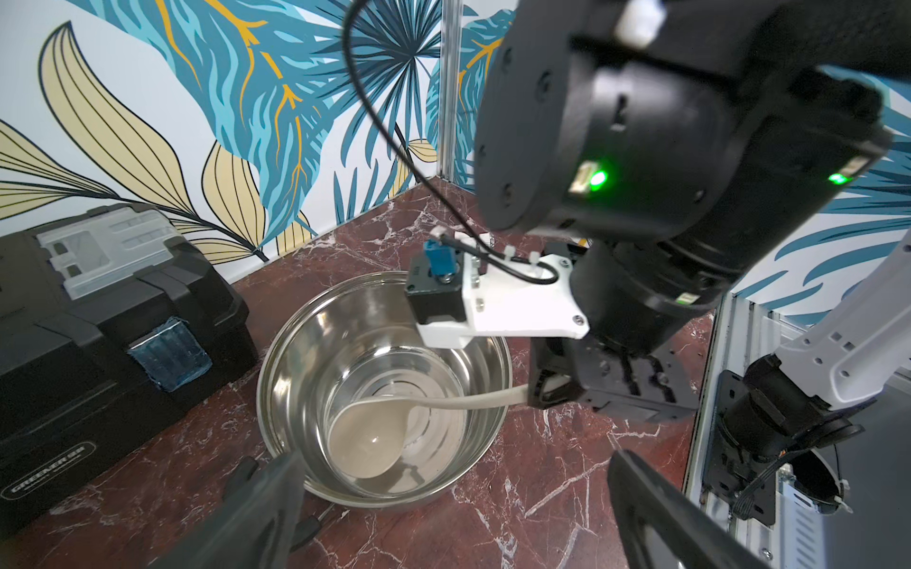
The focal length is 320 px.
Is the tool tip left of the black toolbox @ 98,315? no
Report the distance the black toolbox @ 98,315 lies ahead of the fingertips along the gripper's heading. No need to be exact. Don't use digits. eighteen centimetres
